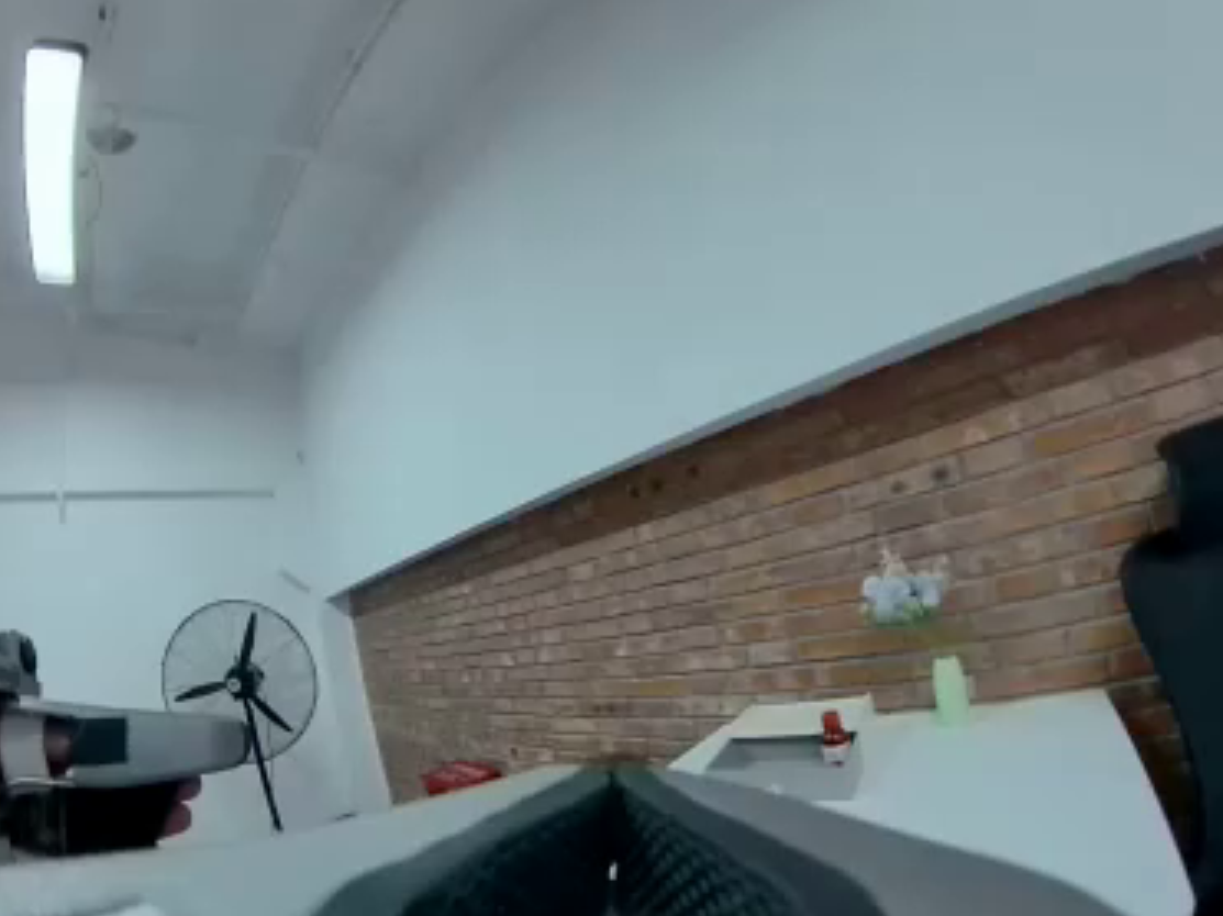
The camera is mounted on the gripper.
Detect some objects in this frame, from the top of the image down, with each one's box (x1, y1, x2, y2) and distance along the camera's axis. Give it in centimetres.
white flower: [860, 547, 949, 626], 77.4 cm
black standing fan: [162, 600, 316, 830], 203.3 cm
green vase: [933, 656, 969, 725], 74.5 cm
gray tray: [705, 735, 864, 801], 77.2 cm

